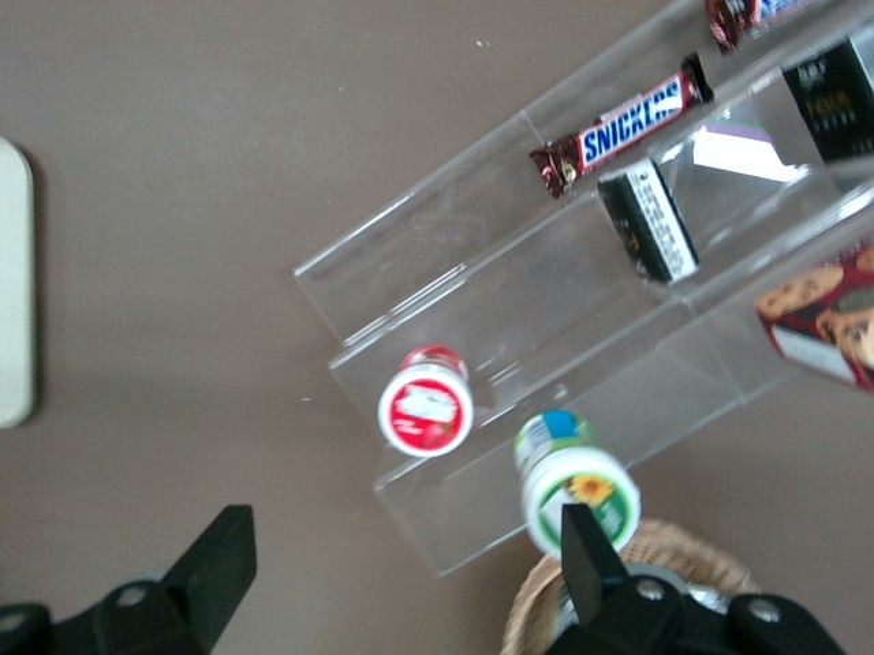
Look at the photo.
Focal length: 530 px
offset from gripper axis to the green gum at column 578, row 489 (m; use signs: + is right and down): 0.074, 0.036
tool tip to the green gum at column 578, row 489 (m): 0.123
